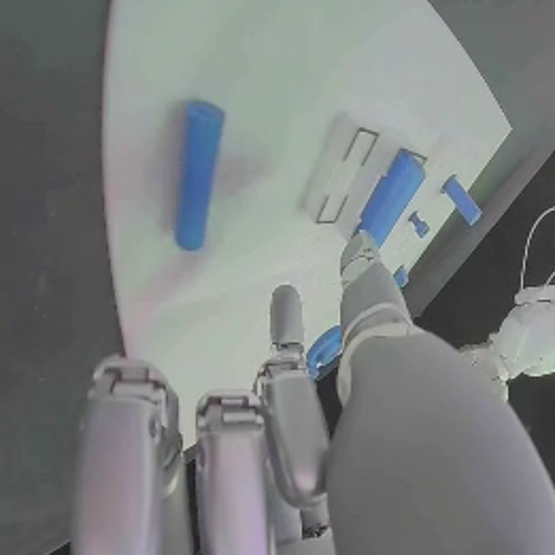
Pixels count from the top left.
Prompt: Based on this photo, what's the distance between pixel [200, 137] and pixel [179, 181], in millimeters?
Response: 31 millimeters.

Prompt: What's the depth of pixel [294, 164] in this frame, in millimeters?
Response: 154 millimeters.

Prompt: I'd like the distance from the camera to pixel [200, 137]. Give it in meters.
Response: 0.10 meters.

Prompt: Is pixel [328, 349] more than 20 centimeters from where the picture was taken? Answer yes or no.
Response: Yes.

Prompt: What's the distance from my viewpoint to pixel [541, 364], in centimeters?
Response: 29 centimeters.

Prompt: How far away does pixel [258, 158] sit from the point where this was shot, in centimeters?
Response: 14 centimeters.

